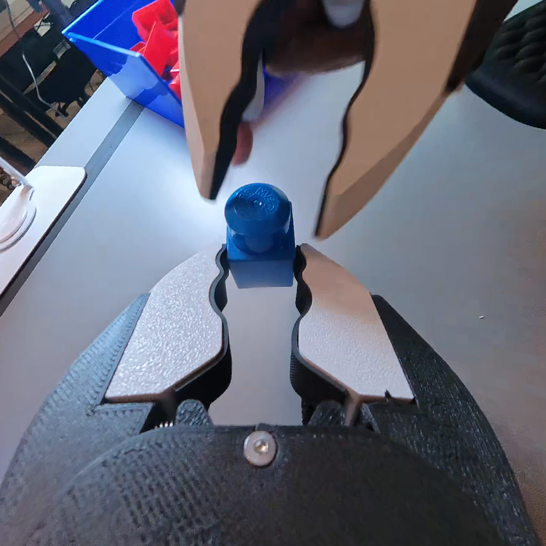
Q: How far away does the point at (328, 382) sit from the point where this was shot? Roughly is fine.
A: 0.07 metres.
Q: Is the point at (9, 36) at a shallower depth than the point at (392, 195)? Write 1 for yes and 0 for no.
A: 0
Q: which of the point at (94, 188) and the point at (166, 326) does the camera see from farther away
A: The point at (94, 188) lies farther out.
